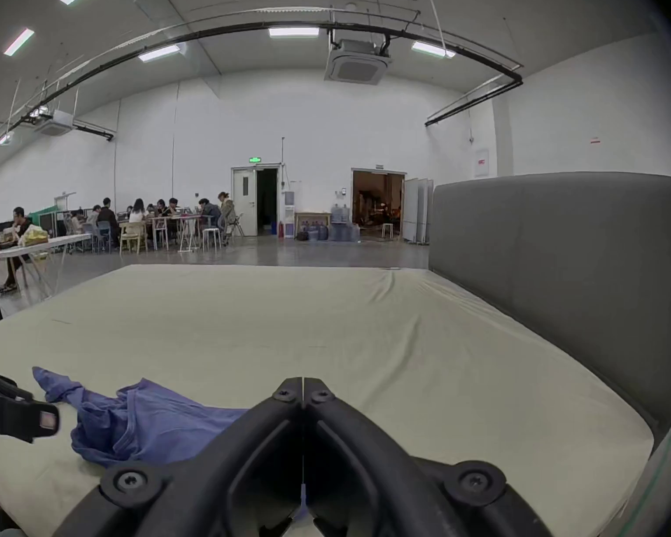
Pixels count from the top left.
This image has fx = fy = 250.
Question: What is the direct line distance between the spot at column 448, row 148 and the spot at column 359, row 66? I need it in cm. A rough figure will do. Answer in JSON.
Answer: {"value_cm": 413}

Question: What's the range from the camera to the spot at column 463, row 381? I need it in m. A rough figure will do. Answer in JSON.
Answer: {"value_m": 0.46}

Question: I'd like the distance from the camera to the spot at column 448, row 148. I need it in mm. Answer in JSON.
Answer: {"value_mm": 6706}

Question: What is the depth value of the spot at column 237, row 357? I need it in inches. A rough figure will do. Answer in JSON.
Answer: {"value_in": 20}

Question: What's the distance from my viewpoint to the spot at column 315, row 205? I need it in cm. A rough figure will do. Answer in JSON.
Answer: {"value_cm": 726}

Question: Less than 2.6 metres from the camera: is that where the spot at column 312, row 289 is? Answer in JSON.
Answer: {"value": true}

